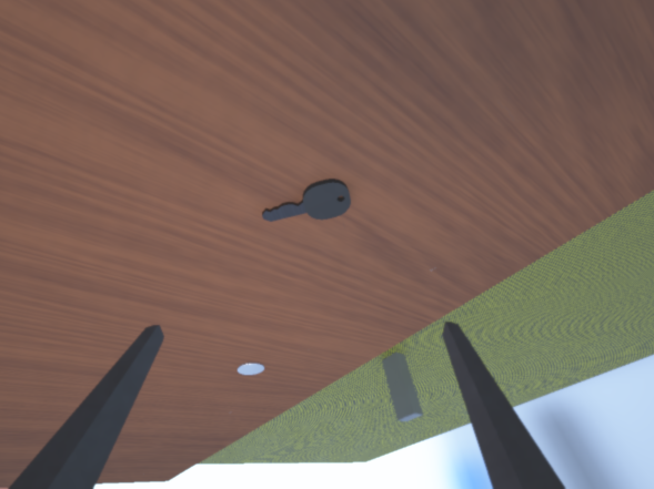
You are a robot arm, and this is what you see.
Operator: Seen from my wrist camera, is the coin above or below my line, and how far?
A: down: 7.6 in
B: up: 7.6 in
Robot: A: down: 7.6 in
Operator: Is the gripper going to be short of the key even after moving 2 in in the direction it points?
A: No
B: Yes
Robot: B: Yes
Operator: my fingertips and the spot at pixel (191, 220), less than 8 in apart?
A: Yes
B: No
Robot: A: Yes
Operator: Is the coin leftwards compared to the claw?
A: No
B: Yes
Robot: B: Yes
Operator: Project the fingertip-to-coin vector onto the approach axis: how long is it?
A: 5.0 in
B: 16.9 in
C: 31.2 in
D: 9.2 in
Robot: A: 5.0 in
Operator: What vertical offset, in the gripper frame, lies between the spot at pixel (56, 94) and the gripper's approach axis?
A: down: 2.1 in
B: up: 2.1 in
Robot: B: up: 2.1 in
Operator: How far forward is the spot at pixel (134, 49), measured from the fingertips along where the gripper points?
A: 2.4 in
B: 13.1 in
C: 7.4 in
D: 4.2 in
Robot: A: 2.4 in
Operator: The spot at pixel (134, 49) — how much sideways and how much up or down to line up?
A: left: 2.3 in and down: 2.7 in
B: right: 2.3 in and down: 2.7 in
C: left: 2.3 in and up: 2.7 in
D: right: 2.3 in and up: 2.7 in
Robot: C: left: 2.3 in and up: 2.7 in
